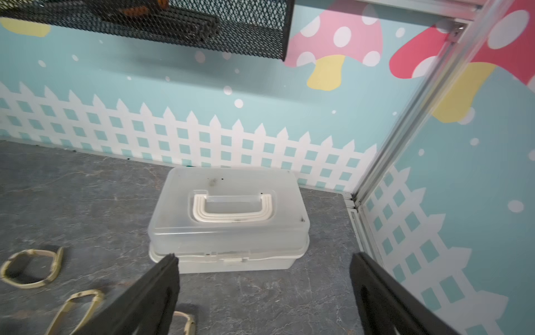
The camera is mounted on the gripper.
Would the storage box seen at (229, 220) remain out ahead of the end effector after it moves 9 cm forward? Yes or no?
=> yes
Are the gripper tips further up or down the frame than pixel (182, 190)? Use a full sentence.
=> In the frame, the gripper tips appear further down.
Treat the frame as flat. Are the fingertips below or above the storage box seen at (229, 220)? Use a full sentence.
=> The fingertips appear below the storage box seen at (229, 220) in the frame.
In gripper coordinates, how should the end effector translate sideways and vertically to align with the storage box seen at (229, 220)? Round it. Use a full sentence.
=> To center the storage box seen at (229, 220) on the tool axis, the gripper moves 6 cm left and 13 cm down.
